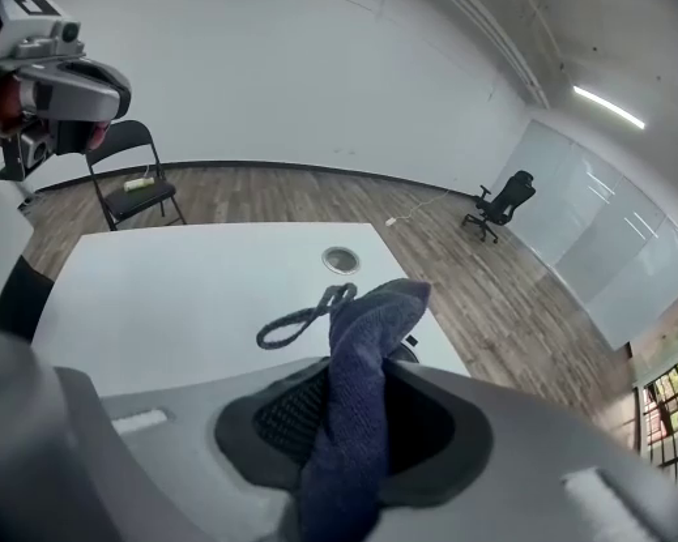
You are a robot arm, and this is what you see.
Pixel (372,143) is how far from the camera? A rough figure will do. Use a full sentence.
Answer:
The depth of pixel (372,143) is 241 centimeters.
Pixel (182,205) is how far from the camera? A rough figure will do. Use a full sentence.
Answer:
The depth of pixel (182,205) is 151 centimeters.
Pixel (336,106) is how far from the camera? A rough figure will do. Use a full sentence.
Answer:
The depth of pixel (336,106) is 195 centimeters.
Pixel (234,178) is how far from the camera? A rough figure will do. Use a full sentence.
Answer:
The depth of pixel (234,178) is 198 centimeters.
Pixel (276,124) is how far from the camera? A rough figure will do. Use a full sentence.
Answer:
The depth of pixel (276,124) is 196 centimeters.
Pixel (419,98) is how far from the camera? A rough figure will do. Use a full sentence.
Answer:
The depth of pixel (419,98) is 201 centimeters.
